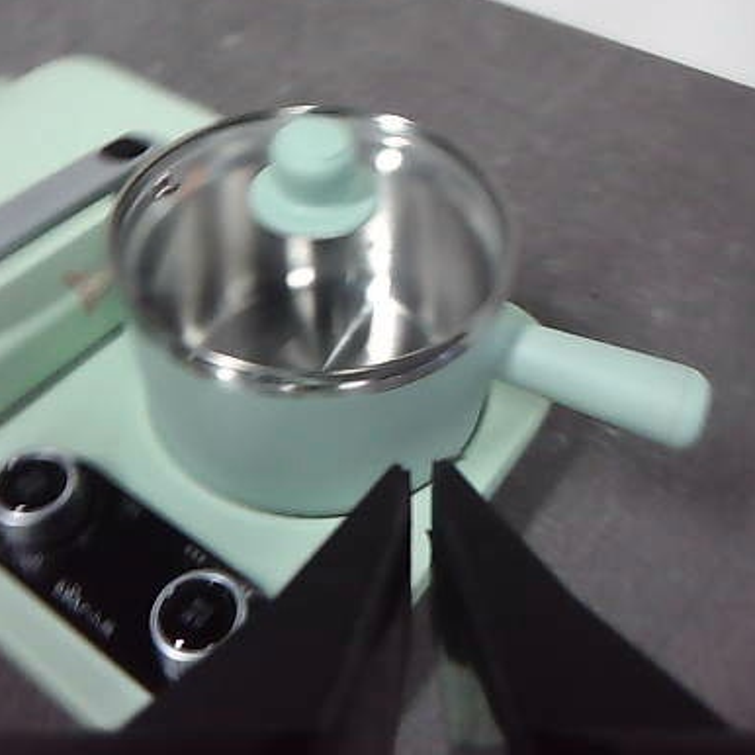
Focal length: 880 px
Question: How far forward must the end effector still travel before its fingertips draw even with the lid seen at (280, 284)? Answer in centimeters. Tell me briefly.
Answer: About 25.9cm, forward only.

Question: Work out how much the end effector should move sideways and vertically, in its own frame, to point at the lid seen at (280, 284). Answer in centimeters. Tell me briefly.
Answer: You'd move 6.0cm to the left and 6.9cm down.

